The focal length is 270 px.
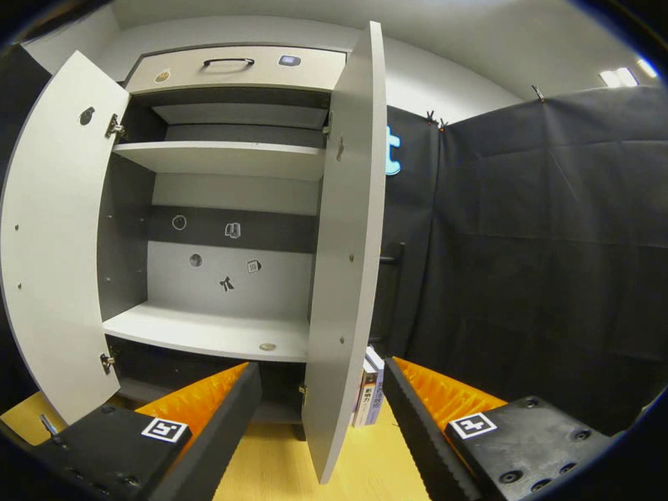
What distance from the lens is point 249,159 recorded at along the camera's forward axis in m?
0.550

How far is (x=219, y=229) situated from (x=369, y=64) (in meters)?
0.649

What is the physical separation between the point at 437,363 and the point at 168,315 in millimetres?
1125

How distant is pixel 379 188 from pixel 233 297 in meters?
0.663

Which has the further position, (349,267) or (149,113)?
(149,113)

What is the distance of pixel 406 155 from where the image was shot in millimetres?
1198

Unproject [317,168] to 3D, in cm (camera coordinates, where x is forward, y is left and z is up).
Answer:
(62.2, 3.9, 22.6)

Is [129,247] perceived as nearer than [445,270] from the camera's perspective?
Yes

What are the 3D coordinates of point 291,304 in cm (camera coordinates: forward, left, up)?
(79.8, 12.9, -19.0)

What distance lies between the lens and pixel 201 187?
0.709 m

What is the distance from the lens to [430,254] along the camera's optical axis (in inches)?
48.65

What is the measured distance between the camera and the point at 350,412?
24.9cm

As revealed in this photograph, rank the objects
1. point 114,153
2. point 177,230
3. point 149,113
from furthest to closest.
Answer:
point 177,230 → point 149,113 → point 114,153

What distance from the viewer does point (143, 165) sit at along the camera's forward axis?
1.802ft

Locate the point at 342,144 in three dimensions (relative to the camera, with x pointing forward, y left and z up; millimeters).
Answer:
(355, -14, 172)

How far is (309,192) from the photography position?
0.786 m

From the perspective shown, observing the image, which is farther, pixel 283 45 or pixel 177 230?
pixel 177 230

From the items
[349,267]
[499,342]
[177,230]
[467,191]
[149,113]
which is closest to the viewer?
[349,267]

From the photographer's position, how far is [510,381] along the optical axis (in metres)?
0.738

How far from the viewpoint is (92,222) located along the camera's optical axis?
0.364 meters

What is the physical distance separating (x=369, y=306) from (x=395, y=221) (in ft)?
3.302

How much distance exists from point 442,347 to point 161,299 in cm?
115.9

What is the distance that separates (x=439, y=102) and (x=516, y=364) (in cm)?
180.3
